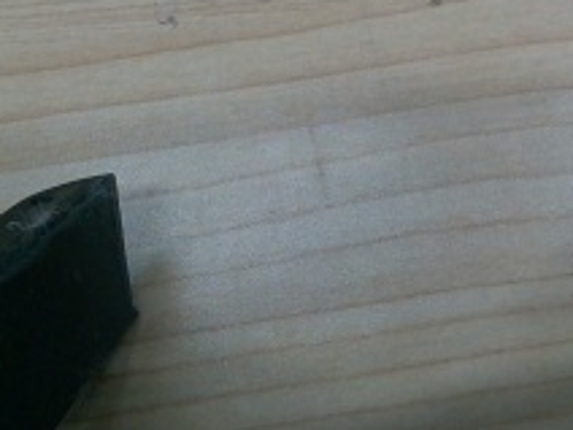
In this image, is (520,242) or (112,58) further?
(112,58)

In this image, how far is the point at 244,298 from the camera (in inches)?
3.93

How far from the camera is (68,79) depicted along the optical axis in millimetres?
120

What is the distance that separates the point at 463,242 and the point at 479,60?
3.8 centimetres

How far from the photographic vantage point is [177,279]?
4.03 inches

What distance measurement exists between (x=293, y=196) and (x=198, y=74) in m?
0.033

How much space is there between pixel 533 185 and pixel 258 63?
58 mm

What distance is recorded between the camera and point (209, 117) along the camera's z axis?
0.371 ft

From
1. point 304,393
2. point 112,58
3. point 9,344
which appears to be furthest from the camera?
point 112,58

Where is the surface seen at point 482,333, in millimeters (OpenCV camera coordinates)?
(32, 19, 93)

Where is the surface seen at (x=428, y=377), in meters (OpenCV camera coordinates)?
(0.022, 0.025, 0.092)

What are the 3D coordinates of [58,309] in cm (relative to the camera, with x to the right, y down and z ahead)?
(-2.6, 1.1, 7.3)

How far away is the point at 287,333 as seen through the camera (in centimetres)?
9.7

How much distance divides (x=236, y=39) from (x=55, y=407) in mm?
76

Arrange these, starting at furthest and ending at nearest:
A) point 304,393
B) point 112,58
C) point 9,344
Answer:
point 112,58, point 304,393, point 9,344

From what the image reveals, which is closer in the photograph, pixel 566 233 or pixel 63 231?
pixel 63 231

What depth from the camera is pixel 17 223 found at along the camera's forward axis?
73mm

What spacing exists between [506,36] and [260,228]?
6.3 cm

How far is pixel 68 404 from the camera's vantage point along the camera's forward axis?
75 millimetres

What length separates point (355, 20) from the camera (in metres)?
0.118

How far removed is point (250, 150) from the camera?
0.360ft

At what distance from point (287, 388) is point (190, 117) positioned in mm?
53
